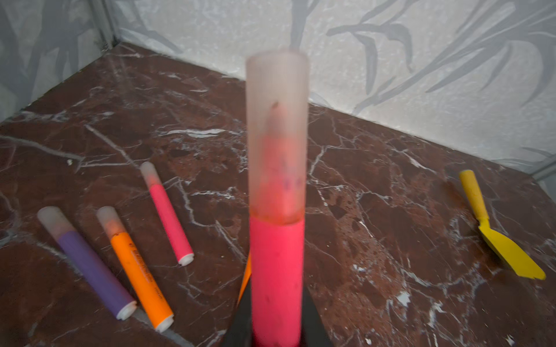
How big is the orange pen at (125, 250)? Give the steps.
Physical span ≈ 13.3 cm
Edges: (103, 207), (167, 328)
Span in the image = √((167 − 103)² + (328 − 207)²) = 137 px
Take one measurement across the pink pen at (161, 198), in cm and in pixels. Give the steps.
Physical span ≈ 13.4 cm
Edges: (146, 162), (188, 263)
Span in the image = √((188 − 146)² + (263 − 162)²) = 109 px
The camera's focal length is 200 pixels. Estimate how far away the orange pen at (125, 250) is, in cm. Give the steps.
Depth = focal length × physical span / span in the image = 200 × 13.3 / 137 = 19.4 cm
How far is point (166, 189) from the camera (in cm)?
25.1
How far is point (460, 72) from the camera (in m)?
0.432
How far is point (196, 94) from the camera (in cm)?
37.4
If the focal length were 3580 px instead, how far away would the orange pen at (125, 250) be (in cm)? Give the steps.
Depth = focal length × physical span / span in the image = 3580 × 13.3 / 137 = 347.5 cm
